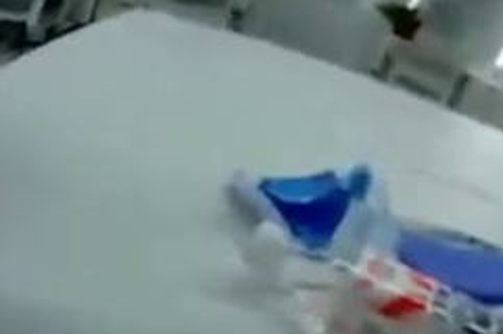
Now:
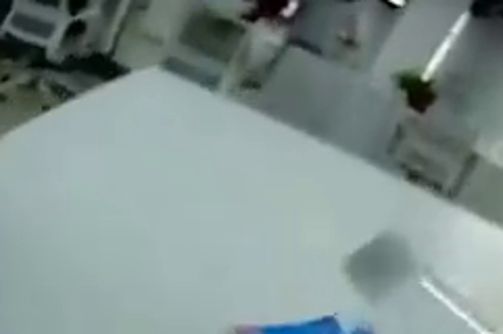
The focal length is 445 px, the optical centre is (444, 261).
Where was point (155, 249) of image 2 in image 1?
[159, 129]
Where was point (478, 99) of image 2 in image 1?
[465, 24]
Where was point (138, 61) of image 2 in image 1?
hidden
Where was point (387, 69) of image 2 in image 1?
[370, 1]
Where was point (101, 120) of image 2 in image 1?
[96, 47]
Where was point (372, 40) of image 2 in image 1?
out of view
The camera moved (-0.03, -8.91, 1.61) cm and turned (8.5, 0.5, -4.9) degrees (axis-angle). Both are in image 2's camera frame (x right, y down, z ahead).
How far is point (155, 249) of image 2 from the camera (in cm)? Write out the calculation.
Same point in image 1: (159, 129)
Lens distortion: too large to triangulate
Depth ≈ 36.2 cm
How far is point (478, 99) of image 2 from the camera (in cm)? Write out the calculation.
Same point in image 1: (465, 24)
Lens distortion: too large to triangulate
Depth ≈ 531.9 cm
